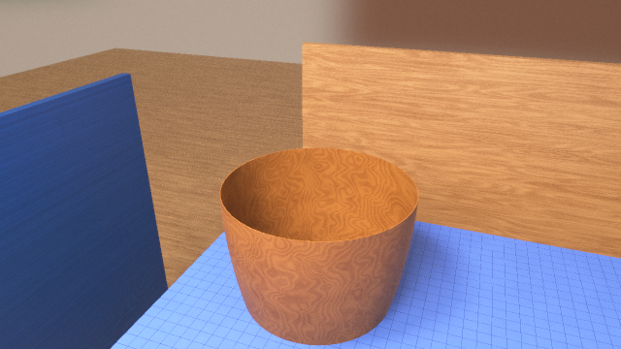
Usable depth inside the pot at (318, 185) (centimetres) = 17
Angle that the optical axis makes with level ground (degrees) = 26
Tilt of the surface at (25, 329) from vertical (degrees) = 0
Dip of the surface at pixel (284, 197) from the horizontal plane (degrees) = 84
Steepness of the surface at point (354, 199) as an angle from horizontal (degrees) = 84
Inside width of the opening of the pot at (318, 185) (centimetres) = 26
